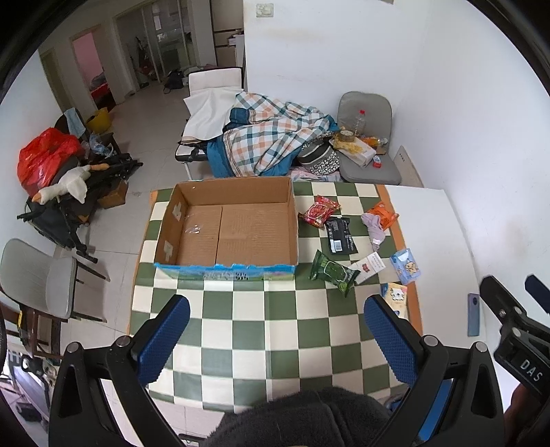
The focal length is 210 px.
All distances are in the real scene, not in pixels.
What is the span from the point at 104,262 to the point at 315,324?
1.637 m

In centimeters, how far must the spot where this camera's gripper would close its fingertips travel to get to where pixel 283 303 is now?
36.9

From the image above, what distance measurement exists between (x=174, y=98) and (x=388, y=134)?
286.2 centimetres

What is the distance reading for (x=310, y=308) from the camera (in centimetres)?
47.2

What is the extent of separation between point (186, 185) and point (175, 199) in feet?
0.167

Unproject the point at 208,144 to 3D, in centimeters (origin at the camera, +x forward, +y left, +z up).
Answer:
(102.8, 37.3, 48.4)

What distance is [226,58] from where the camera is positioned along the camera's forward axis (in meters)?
2.544

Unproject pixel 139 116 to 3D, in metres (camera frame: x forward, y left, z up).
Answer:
(2.171, 1.959, 1.673)

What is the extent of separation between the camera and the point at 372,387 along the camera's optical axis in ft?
1.218

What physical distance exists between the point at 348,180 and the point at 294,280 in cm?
77.0

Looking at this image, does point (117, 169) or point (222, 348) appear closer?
point (222, 348)

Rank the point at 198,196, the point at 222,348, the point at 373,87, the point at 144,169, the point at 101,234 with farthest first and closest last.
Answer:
the point at 144,169
the point at 101,234
the point at 373,87
the point at 198,196
the point at 222,348

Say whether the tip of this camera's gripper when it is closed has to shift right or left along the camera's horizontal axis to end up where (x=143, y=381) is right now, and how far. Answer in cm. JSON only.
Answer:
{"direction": "left", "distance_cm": 4.7}

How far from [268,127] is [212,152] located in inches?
12.71

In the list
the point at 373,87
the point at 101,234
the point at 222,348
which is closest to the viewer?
the point at 222,348

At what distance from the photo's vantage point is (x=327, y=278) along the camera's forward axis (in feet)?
1.650

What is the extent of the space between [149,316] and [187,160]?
0.914m

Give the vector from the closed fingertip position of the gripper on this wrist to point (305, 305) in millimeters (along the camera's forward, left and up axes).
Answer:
(344, -67, -133)

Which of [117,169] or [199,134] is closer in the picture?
[199,134]

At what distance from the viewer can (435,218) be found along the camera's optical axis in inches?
23.35

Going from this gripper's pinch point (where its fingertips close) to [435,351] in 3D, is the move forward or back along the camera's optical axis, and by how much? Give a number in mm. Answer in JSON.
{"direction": "back", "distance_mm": 80}

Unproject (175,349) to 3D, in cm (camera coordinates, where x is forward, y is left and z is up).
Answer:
(41.3, 24.7, -27.9)

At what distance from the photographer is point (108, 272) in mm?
1197

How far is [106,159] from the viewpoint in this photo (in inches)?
53.39

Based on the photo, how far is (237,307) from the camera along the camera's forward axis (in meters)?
0.469

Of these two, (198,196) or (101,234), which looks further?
(101,234)

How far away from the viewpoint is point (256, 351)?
1.387 feet
